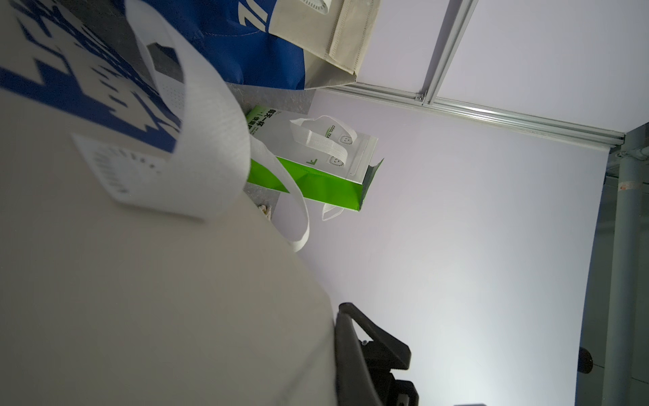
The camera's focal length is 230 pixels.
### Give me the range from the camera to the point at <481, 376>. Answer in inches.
Roughly 25.4 inches.

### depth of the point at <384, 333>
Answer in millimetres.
The depth is 187 millimetres.

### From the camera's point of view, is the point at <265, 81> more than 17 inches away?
Nope

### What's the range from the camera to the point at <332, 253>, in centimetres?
It's roughly 75.4 centimetres from the lens.

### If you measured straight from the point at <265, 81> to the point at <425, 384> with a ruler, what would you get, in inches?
It comes to 32.4 inches.

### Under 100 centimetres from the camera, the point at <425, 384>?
Yep

